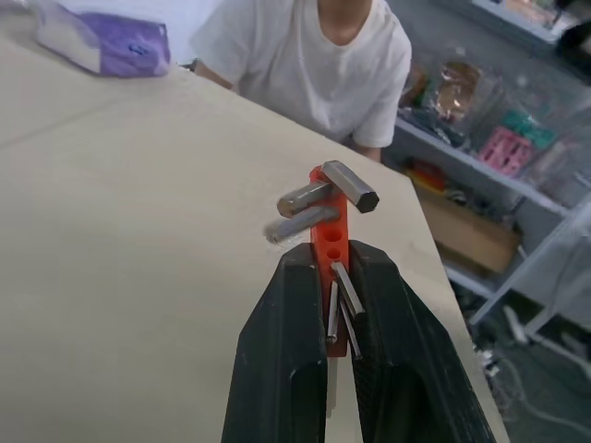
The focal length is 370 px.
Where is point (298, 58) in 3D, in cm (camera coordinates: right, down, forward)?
(0.4, -36.0, 77.5)

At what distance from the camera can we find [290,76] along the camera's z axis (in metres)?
0.80

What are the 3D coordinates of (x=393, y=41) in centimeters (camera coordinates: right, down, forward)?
(20.8, -39.7, 77.5)

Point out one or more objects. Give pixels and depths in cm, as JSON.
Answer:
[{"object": "holder", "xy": [330, 242], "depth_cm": 8.9}, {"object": "white T-shirt", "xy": [323, 55], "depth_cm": 77.1}]

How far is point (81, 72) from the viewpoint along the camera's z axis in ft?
1.35

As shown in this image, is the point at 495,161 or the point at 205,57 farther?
the point at 495,161

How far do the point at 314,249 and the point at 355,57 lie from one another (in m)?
0.79

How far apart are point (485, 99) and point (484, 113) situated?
0.05 m

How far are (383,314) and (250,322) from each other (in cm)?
2.5

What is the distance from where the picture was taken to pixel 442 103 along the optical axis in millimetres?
1259

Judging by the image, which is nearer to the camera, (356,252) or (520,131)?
(356,252)

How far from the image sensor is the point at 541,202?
122.6 centimetres

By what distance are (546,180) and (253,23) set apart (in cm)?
110.2

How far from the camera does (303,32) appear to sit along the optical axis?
0.75 m

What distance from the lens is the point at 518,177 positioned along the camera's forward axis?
125.2 cm

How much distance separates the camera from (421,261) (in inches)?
15.78

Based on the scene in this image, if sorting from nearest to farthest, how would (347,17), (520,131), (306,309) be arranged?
(306,309) < (347,17) < (520,131)

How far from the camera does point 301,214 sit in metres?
0.09
